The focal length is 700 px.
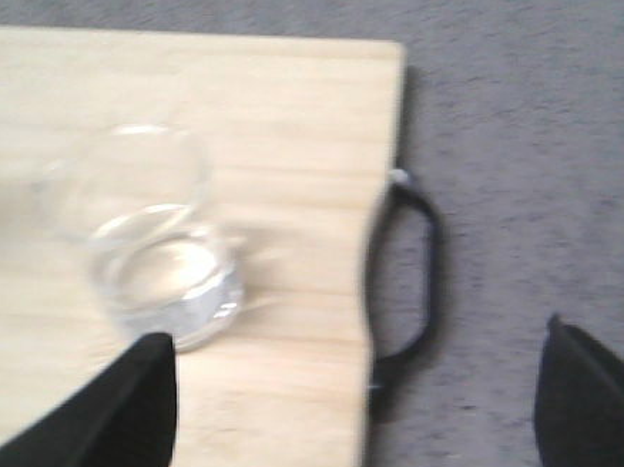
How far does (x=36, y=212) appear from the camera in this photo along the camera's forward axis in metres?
0.286

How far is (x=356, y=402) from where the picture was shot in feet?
0.706

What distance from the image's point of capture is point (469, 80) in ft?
1.132

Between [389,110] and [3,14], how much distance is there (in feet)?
0.847

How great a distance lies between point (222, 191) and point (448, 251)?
0.093 metres

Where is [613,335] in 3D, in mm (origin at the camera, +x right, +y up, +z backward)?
(106, -36, -241)

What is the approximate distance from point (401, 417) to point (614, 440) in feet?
0.486

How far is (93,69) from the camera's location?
1.143 feet

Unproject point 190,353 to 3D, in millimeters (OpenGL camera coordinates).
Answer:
(-39, -39, -234)

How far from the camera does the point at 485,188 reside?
0.294 metres

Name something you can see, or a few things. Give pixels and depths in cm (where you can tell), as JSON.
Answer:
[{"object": "black loop handle", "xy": [411, 275], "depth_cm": 26.6}, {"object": "beaker", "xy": [157, 241]}]

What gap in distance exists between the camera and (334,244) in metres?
0.258

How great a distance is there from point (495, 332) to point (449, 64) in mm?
164

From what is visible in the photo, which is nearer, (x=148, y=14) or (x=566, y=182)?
(x=566, y=182)

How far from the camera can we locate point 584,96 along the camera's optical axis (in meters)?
0.329

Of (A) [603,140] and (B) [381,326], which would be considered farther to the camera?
(A) [603,140]

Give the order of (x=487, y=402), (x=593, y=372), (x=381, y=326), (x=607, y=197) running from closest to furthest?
(x=593, y=372), (x=487, y=402), (x=381, y=326), (x=607, y=197)

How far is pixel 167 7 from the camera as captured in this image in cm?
41.8
